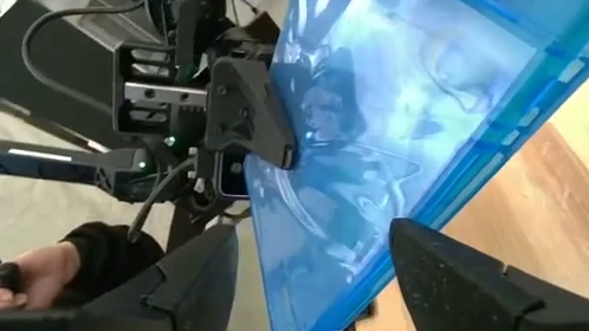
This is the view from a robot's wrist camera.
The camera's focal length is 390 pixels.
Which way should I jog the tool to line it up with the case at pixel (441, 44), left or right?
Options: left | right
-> right
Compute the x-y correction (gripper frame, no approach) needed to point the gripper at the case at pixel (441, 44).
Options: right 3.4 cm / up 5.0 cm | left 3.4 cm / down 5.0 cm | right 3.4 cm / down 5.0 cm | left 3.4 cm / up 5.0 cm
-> right 3.4 cm / up 5.0 cm
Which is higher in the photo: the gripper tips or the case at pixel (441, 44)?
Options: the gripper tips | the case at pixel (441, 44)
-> the case at pixel (441, 44)
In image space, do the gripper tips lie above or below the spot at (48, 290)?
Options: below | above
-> above
